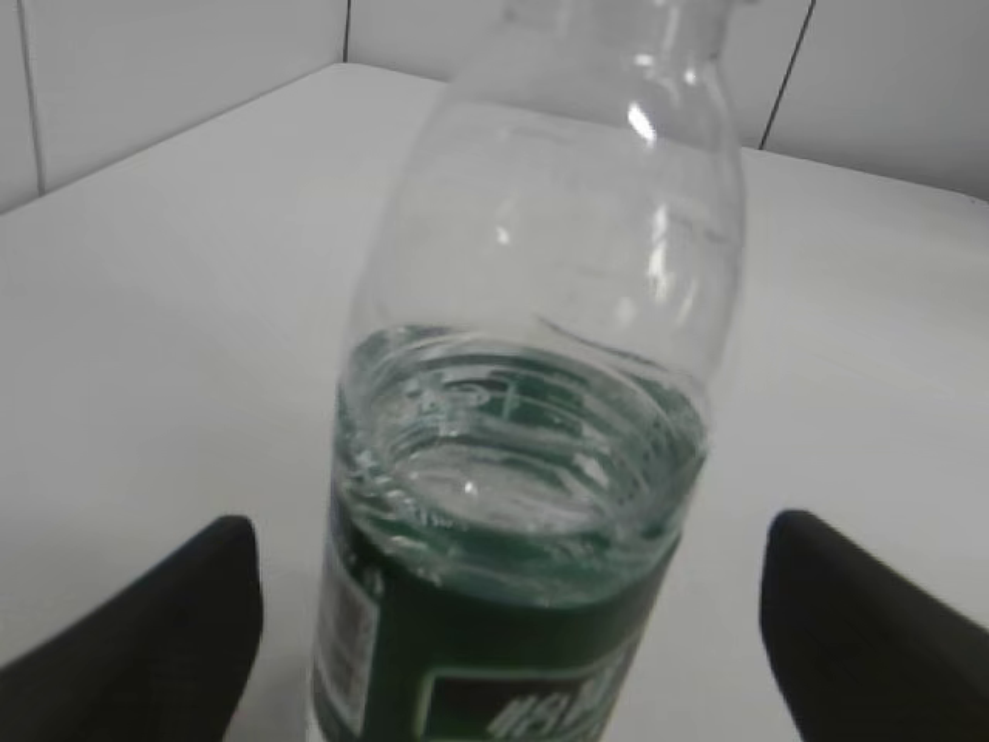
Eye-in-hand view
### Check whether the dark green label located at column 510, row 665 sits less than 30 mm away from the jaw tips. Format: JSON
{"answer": true}

